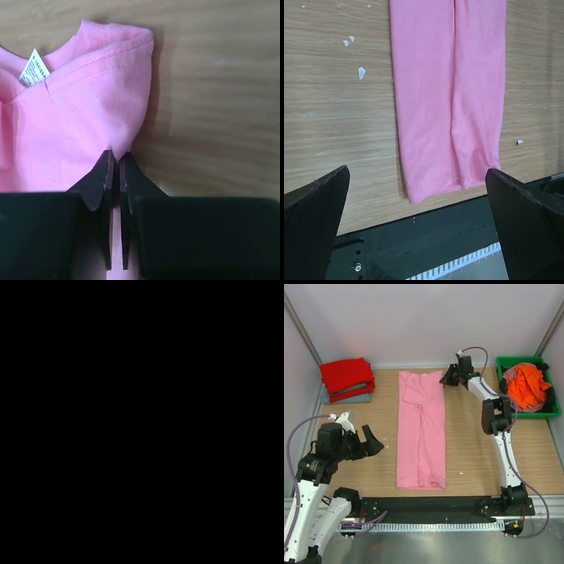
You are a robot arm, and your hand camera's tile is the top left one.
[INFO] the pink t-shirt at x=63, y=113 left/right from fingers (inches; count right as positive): -1.5
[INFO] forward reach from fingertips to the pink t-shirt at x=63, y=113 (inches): 1.4
